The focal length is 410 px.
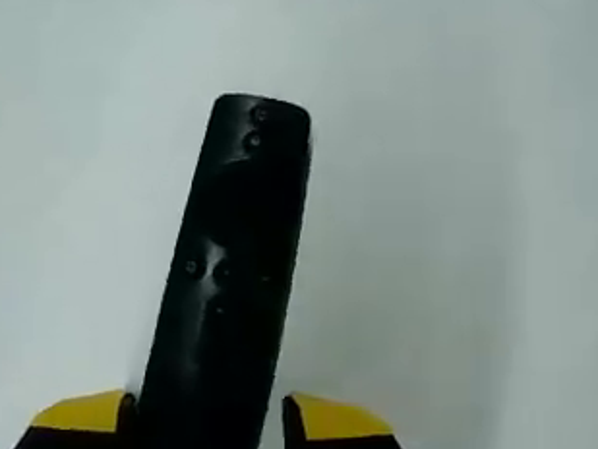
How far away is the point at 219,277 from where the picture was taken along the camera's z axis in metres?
0.119

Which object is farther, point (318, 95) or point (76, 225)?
point (318, 95)

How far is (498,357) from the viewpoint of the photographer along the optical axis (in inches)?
6.00

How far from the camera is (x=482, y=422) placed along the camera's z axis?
143 millimetres

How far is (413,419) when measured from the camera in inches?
5.48

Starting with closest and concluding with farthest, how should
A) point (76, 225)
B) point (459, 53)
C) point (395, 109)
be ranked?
point (76, 225) < point (395, 109) < point (459, 53)

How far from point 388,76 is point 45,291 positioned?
0.174m

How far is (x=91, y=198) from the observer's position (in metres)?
0.141

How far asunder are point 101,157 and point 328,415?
0.124 metres

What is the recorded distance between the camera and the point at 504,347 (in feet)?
0.506

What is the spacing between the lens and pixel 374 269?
15.3 cm

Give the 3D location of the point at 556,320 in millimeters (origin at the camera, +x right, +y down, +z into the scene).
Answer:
(124, 46, 163)

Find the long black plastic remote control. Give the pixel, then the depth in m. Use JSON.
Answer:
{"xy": [227, 304], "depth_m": 0.117}

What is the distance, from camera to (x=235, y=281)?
4.70 inches

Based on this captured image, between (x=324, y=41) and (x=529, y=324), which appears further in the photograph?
(x=324, y=41)

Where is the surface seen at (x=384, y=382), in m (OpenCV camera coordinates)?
(0.033, 0.058, 0.142)

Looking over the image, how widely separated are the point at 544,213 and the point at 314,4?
15.7 cm

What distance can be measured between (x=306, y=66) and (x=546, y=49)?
0.178m

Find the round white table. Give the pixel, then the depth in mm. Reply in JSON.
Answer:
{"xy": [442, 84], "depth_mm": 188}
